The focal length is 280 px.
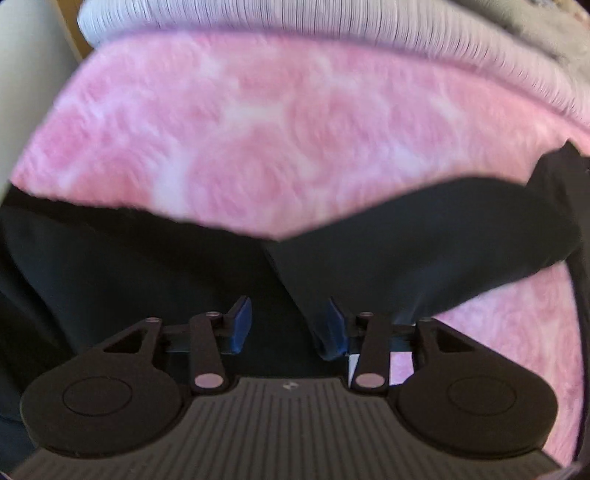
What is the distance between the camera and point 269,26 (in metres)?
0.334

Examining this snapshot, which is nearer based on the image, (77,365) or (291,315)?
(77,365)

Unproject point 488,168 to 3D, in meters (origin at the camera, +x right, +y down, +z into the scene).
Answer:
(0.262, -0.104, 0.297)

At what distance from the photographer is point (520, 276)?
0.805 feet

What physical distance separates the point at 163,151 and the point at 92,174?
0.334ft

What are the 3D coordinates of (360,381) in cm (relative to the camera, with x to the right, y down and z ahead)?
(1.7, 3.4, 6.3)

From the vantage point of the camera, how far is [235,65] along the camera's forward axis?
339 mm

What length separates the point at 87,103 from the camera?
0.991ft

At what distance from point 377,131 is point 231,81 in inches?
8.45

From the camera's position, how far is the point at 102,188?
270 mm

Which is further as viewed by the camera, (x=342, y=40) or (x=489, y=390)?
(x=342, y=40)

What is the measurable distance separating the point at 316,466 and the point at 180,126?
36.8 centimetres

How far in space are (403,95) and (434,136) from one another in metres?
0.081

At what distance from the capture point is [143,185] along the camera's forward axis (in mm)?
280

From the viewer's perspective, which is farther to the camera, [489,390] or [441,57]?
[441,57]

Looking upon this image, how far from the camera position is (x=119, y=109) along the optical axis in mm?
308

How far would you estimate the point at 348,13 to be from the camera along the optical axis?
31.8 centimetres

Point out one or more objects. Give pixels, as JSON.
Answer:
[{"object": "sleeve", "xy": [424, 240]}]
